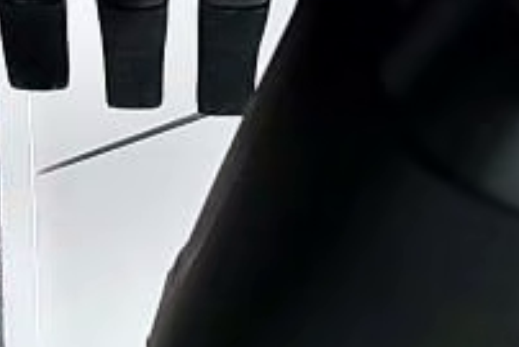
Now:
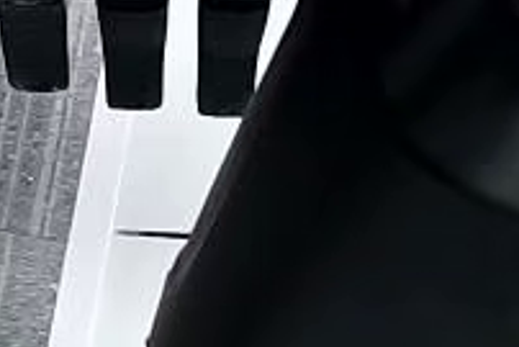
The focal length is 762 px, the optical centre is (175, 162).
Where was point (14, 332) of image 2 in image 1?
out of view
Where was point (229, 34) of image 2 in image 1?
on the gripper
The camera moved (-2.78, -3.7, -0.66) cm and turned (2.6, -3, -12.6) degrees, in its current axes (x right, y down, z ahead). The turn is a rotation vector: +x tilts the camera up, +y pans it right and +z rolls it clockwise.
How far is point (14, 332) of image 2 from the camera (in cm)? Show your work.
Same point in image 1: out of view, so can't triangulate
Estimated depth ≈ 61.2 cm
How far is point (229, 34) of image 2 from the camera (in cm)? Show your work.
Same point in image 1: it moves with the camera, so can't triangulate
Estimated depth ≈ 14.2 cm
